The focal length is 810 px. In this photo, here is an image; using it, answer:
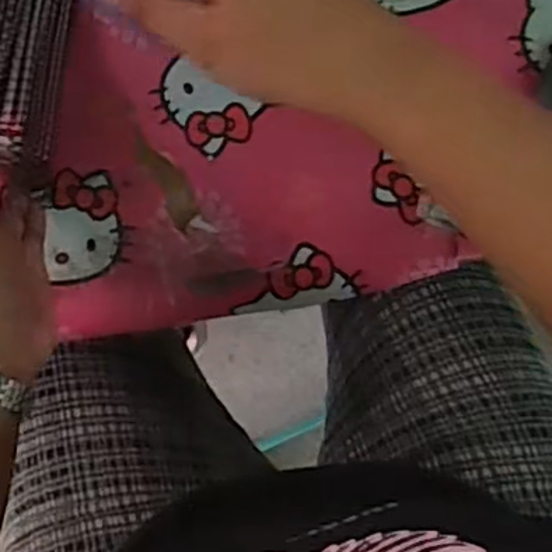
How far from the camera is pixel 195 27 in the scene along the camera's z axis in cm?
32.0

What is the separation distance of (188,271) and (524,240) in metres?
0.257

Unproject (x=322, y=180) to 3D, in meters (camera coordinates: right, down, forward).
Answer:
(0.031, -0.063, 0.532)

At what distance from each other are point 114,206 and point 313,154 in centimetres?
13.5

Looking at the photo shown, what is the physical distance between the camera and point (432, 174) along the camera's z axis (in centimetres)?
31.7

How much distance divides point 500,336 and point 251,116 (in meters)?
0.221

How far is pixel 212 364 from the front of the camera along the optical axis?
4.066 feet

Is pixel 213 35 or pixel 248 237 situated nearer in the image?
pixel 213 35

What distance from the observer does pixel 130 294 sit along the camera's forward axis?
52.4 cm

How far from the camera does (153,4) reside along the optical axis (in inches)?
12.79

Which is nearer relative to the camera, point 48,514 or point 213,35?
point 213,35

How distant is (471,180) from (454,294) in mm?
249

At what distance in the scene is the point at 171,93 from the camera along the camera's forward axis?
21.14 inches

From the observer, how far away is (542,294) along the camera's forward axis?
1.078 feet

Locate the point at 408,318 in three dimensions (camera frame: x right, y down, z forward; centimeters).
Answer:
(9.0, 2.9, 55.2)

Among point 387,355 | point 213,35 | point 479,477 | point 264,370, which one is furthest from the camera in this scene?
point 264,370

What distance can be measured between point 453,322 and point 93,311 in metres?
0.236

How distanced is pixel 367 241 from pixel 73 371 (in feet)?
0.743

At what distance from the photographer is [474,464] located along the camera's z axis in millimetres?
504

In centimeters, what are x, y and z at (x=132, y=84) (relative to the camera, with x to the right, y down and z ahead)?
(-9.5, -12.6, 53.2)

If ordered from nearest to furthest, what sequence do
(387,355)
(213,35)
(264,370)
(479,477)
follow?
(213,35)
(479,477)
(387,355)
(264,370)

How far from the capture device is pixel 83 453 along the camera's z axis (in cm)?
55.2

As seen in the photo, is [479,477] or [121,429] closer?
[479,477]
